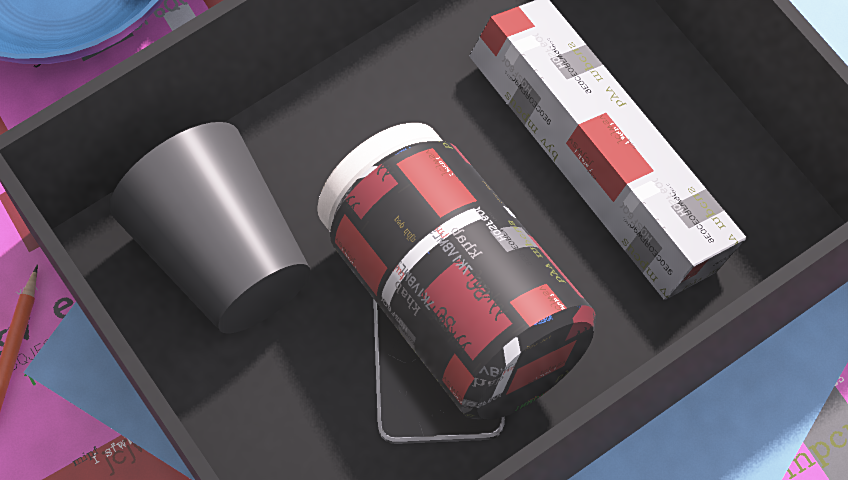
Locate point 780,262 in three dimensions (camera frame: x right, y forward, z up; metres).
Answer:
(0.207, 0.989, -0.013)

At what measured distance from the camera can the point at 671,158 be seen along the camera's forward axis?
975 millimetres

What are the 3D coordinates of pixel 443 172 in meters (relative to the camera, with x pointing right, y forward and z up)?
(0.010, 0.910, 0.036)

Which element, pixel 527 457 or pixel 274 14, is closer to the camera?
pixel 527 457

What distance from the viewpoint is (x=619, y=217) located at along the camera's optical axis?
3.170ft

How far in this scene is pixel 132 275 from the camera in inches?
38.92

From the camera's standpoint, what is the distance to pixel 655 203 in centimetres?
95.1

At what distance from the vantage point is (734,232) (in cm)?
95.9

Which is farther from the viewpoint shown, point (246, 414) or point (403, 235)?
point (246, 414)

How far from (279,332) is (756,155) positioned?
30.1 cm

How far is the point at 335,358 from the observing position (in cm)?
97.0

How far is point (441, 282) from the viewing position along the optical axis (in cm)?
87.9

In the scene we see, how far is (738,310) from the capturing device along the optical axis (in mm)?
855

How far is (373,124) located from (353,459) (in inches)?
8.08

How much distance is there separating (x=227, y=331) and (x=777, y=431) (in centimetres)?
31.2

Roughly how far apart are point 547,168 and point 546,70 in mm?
63

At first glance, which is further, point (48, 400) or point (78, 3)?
point (78, 3)
